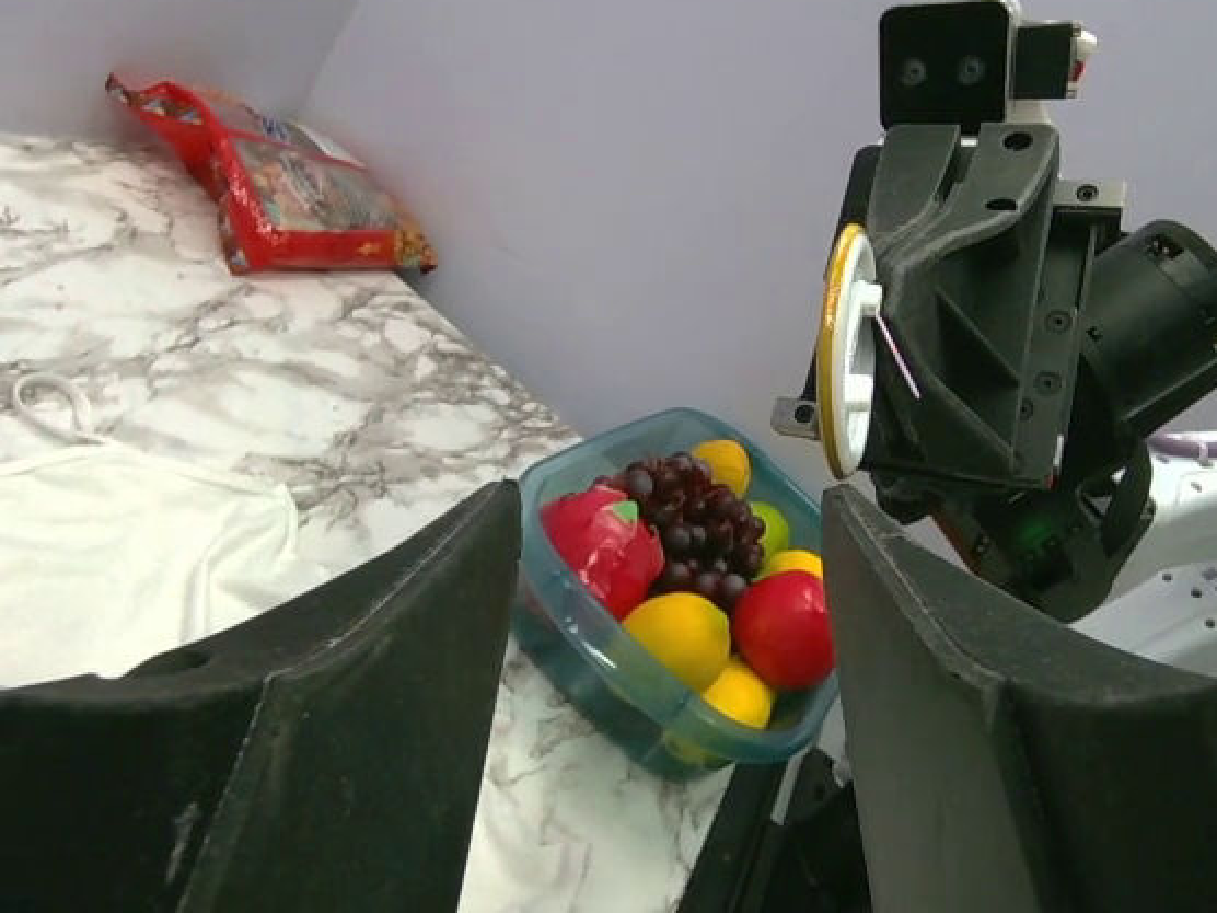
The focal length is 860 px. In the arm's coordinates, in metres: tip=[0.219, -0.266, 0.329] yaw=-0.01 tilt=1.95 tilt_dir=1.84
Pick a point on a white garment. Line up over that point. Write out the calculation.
White garment: pixel (134, 552)
Going straight down, the gripper lands at: (669, 506)
Offset right in the image ≈ -0.141 m
Offset up in the image ≈ 0.236 m (measured parallel to the ground, though from here the point appears below the landing spot)
Image right, in the arm's axes = (cos(yaw), sin(yaw)) = (cos(-0.01), sin(-0.01)) = (1.000, -0.010)
Image up, in the arm's axes = (-sin(yaw), cos(yaw)) = (0.010, 1.000)
Move = offset right × image right + offset up × image up = -0.141 × (1.000, -0.010) + 0.236 × (0.010, 1.000) = (-0.139, 0.237) m
Goal = tip + move = (0.219, -0.266) + (-0.139, 0.237) = (0.080, -0.029) m
Distance to move = √((-0.139)² + 0.237²) = 0.275 m
Already lined up (within 0.02 m)? 0.275 ≥ 0.02, so no
